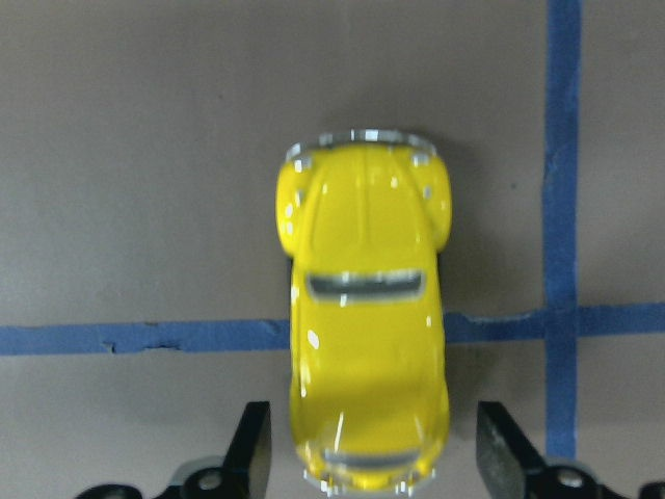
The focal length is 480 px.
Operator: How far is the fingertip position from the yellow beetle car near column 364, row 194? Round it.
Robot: 0.08m
